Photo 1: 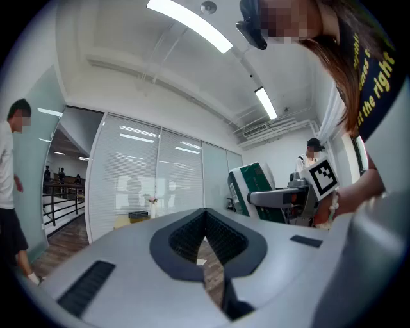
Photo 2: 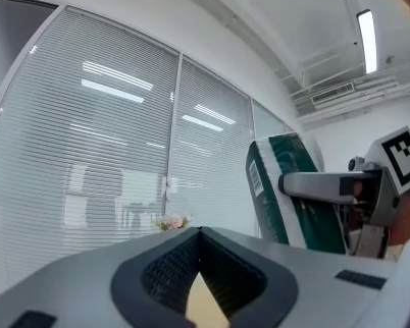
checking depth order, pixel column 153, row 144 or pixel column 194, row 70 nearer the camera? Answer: Pixel column 153, row 144 is nearer the lens.
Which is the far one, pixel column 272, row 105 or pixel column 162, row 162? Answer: That's pixel column 272, row 105.
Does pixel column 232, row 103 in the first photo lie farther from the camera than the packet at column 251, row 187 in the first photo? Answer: yes
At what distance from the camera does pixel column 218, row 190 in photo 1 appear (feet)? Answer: Depth: 8.2 feet.
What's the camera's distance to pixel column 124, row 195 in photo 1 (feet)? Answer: Roughly 3.8 feet from the viewpoint.
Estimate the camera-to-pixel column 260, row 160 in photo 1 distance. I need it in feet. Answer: Approximately 11.6 feet.
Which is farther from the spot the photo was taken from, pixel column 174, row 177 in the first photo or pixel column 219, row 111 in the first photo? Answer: That would be pixel column 219, row 111 in the first photo.
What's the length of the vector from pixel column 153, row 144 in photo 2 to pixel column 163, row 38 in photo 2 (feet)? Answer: ~3.4 feet
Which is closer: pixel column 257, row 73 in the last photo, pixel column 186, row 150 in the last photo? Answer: Pixel column 186, row 150 in the last photo is the nearer one.
